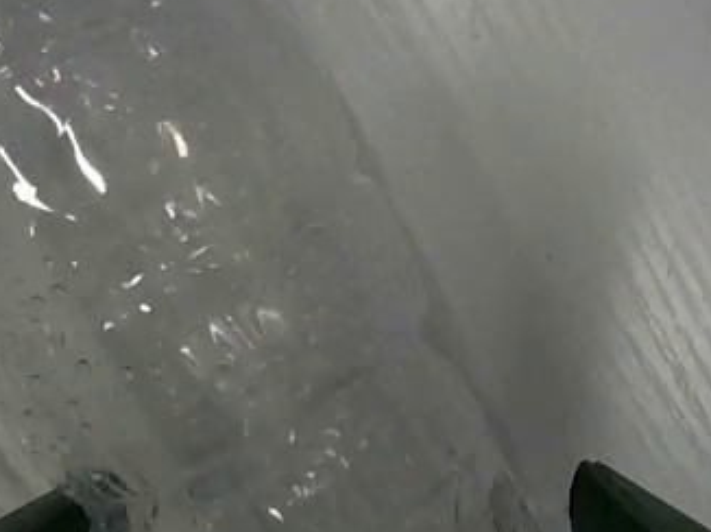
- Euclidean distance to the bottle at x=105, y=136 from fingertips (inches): 2.8
